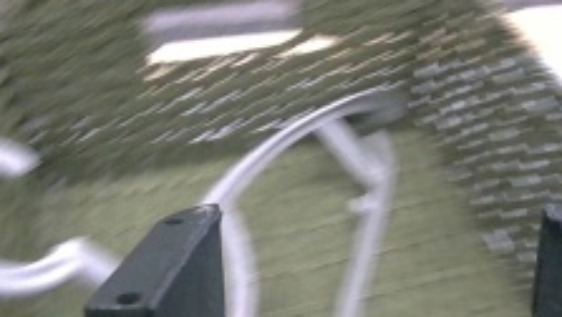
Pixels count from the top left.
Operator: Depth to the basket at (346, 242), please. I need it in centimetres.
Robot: 31.3 centimetres
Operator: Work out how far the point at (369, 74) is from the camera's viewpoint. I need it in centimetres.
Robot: 35.8 centimetres
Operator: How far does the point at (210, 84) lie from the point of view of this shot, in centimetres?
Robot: 34.1 centimetres
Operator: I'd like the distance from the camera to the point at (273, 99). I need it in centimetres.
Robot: 35.8 centimetres
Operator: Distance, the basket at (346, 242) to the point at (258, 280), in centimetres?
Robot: 5.6 centimetres
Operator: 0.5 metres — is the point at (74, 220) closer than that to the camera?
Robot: yes
